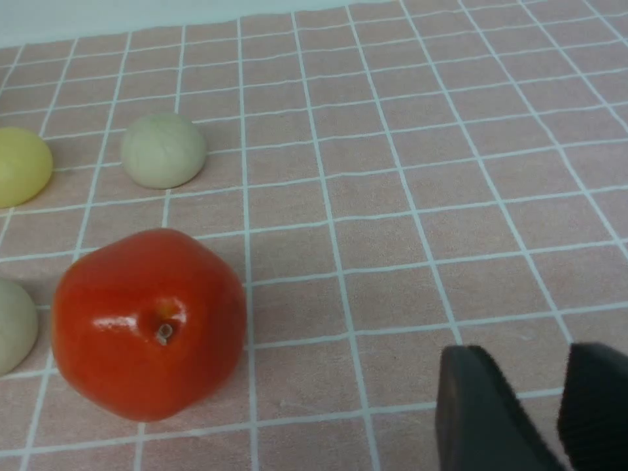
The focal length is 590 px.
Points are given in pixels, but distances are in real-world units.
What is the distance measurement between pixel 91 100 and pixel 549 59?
1.134ft

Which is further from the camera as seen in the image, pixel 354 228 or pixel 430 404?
pixel 354 228

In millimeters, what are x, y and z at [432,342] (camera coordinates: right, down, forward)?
(55, 50, 276)

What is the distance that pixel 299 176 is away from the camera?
0.371 m

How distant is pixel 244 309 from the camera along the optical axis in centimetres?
25.3

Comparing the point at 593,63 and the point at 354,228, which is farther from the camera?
the point at 593,63

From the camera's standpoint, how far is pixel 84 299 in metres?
0.214

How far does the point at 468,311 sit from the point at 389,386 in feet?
0.188

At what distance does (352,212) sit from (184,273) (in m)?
0.143

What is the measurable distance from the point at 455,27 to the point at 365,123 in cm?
15.5

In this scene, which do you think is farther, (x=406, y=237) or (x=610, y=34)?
(x=610, y=34)

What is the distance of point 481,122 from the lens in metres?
0.400

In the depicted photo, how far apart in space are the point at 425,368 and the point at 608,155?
193 mm

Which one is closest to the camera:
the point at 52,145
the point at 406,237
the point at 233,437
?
the point at 233,437

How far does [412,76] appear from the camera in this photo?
447mm

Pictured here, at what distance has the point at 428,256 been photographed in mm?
316

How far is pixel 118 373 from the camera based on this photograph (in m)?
0.212

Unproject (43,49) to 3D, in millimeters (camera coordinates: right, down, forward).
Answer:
(-239, -165, 521)

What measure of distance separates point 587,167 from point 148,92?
312 millimetres

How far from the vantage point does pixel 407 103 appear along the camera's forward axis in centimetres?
42.3

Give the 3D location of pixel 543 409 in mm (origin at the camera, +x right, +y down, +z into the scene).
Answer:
(95, 72, 250)

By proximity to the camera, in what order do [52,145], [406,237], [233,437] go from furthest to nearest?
[52,145] > [406,237] > [233,437]

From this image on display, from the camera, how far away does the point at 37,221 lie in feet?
1.166
